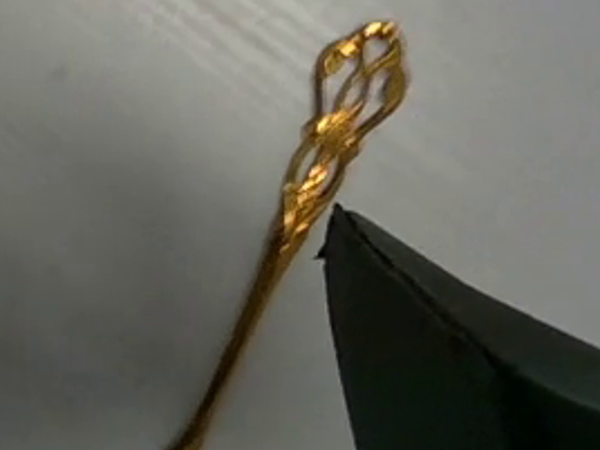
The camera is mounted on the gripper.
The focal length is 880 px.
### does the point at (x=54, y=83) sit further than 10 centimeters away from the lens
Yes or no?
yes

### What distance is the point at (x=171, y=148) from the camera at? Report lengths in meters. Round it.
0.24 meters

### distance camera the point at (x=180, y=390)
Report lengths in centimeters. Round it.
26 centimeters

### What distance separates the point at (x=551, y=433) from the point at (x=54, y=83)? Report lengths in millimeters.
189 millimeters

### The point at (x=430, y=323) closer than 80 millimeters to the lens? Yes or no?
no

